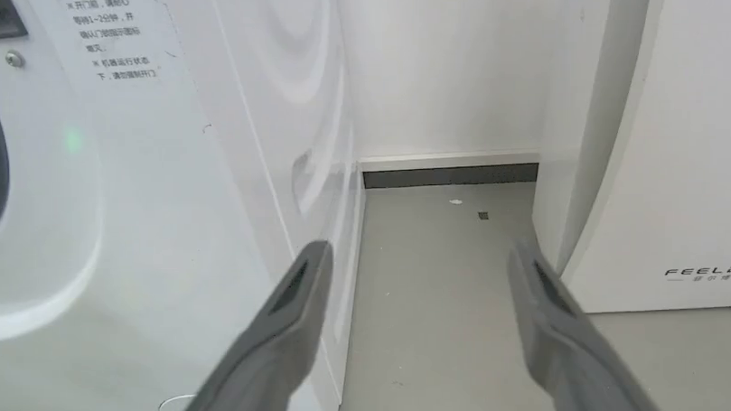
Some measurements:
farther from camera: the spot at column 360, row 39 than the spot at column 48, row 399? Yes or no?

yes

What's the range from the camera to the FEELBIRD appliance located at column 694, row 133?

About 38.0 centimetres.

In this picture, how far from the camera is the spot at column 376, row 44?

It's 73.8 centimetres away.

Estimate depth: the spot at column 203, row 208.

Somewhere near 28.4 centimetres.

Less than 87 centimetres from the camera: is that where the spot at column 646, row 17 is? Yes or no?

yes

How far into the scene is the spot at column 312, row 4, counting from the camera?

Maybe 52.0 centimetres.

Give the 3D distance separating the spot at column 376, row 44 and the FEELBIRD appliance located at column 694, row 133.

About 49.5 centimetres.

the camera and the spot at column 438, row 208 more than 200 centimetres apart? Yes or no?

no

